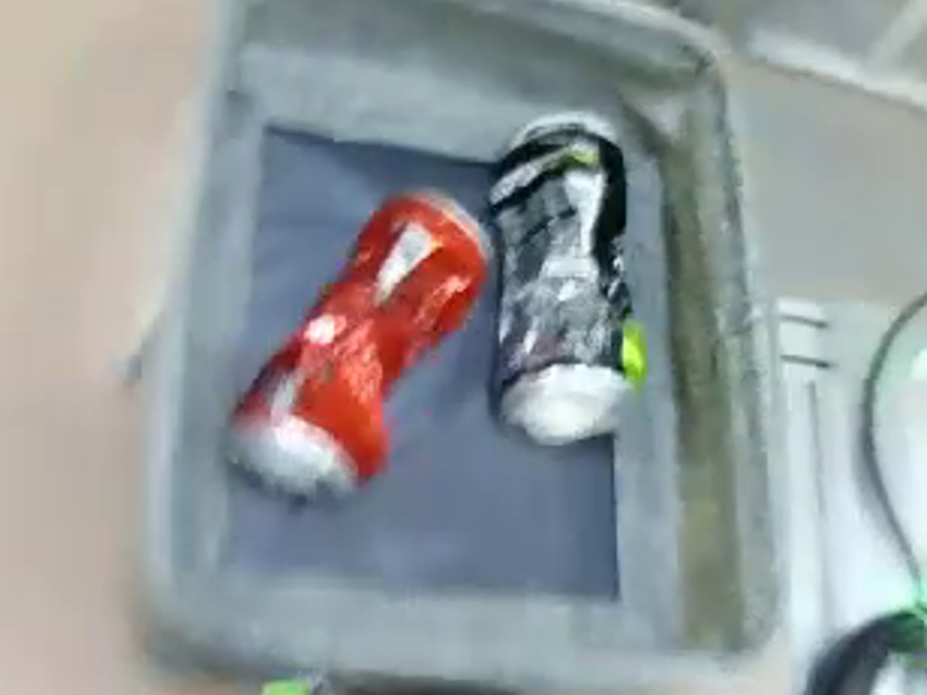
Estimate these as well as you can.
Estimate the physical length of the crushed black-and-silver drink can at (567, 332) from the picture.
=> I'd put the crushed black-and-silver drink can at (567, 332) at 141 millimetres.
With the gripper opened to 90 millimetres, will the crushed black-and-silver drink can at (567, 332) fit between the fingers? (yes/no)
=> Yes.
